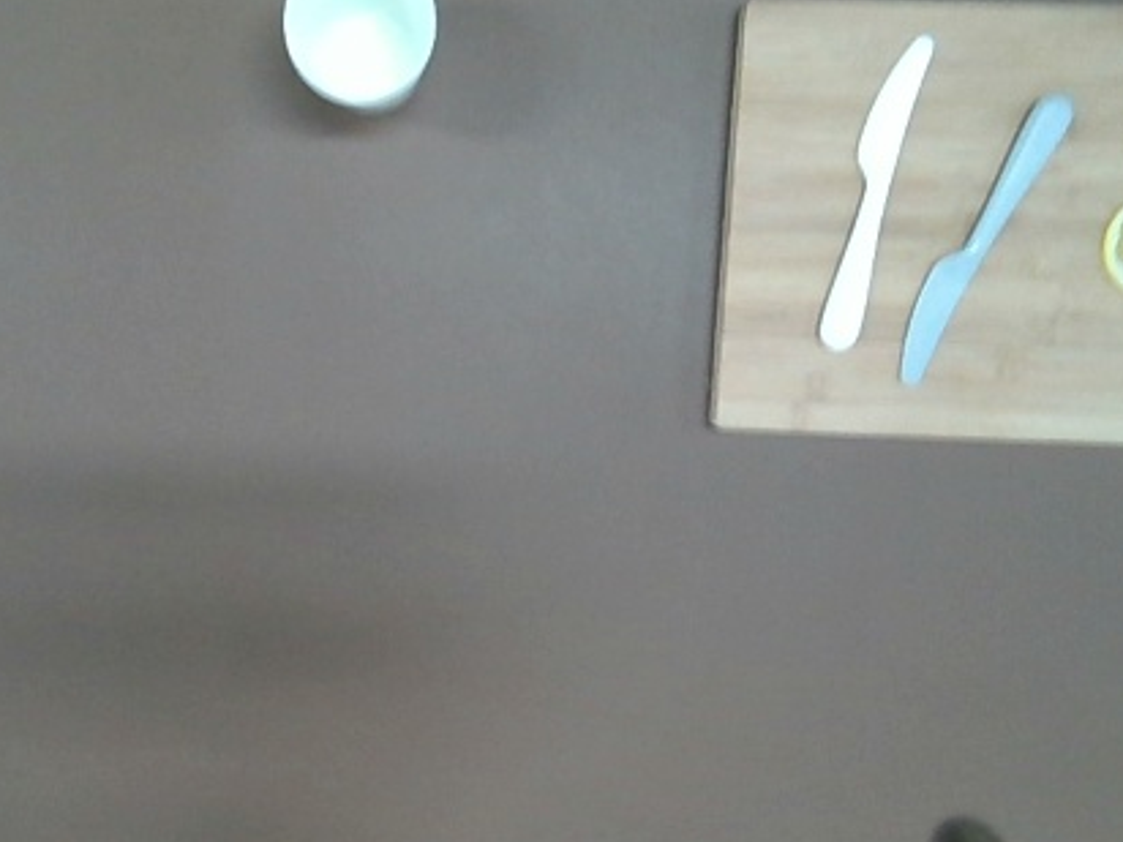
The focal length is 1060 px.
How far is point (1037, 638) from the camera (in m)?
0.650
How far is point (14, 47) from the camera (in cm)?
61.2
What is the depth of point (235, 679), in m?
0.674
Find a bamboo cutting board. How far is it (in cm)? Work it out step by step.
Pixel: (1053, 358)
Endpoints: (1000, 436), (1014, 6)
Size in pixels = √((1014 − 1000)² + (436 − 6)²) = 430 px
True size ≈ 24.1 cm
Depth = focal length × true size ÷ size in pixels = 1060 × 24.1 ÷ 430 = 59.4 cm
